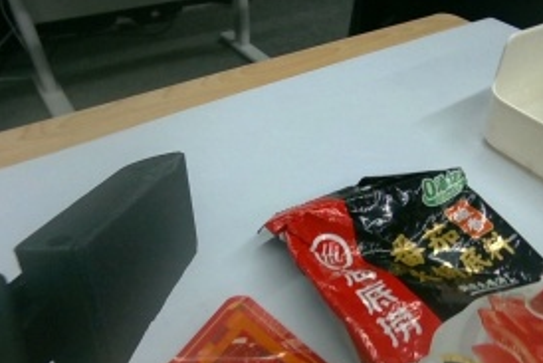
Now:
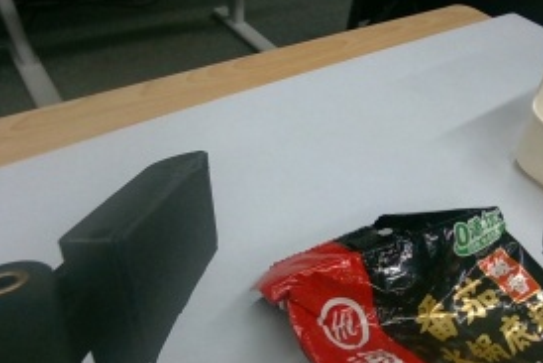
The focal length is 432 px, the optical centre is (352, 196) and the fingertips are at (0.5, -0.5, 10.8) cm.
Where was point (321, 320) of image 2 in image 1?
[313, 248]
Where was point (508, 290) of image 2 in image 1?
[467, 230]
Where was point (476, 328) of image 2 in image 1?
[440, 257]
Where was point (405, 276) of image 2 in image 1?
[381, 220]
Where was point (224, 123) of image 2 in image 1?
[228, 117]
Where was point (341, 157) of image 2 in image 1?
[332, 137]
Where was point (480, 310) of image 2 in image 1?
[444, 245]
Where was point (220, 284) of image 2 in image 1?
[234, 231]
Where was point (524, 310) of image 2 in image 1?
[480, 243]
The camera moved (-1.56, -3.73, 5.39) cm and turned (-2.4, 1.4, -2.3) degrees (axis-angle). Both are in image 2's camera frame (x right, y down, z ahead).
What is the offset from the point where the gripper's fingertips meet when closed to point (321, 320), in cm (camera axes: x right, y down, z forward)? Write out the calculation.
Match in image 1: (313, 248)
Lens distortion: small
Without the rotation = (313, 248) rotated by (2.4, -1.4, 2.3) degrees = (301, 228)
Parallax in y = 228 - 320 = -92 px
Pixels from centre = 228 - 196 = 32 px
Depth = (focal length × move down - pixels from centre × move ahead) / parallax = (432 × (-3.73) - 32 × 5.39) / (-92) = (-1611.36 - 172.48) / (-92) = -1783.84 / (-92) = 19.4 cm
Right of the camera = (x - centre x) × depth / focal length = (321 - 352) × 19.4 / 432 = -1.4 cm
Down from the camera = (y - centre y) × depth / focal length = (320 - 196) × 19.4 / 432 = 5.6 cm
Offset = (right, down, depth) - fingertips = (-1.4, 5.6, 19.4) - (0.5, -0.5, 10.8) = (-1.9, 6.1, 8.6) cm
Between the fingers? no
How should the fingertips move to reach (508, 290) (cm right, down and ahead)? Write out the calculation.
Match in image 1: (467, 230)
Lens distortion: small
Without the rotation = (467, 230) rotated by (2.4, -1.4, 2.3) degrees = (454, 216)
Parallax in y = 216 - 290 = -74 px
Pixels from centre = 216 - 196 = 20 px
Depth = (focal length × move down - pixels from centre × move ahead) / parallax = (432 × (-3.73) - 20 × 5.39) / (-74) = (-1611.36 - 107.8) / (-74) = -1719.16 / (-74) = 23.2 cm
Right of the camera = (x - centre x) × depth / focal length = (508 - 352) × 23.2 / 432 = 8.4 cm
Down from the camera = (y - centre y) × depth / focal length = (290 - 196) × 23.2 / 432 = 5.0 cm
Offset = (right, down, depth) - fingertips = (8.4, 5.0, 23.2) - (0.5, -0.5, 10.8) = (7.9, 5.5, 12.4) cm
Between the fingers? no
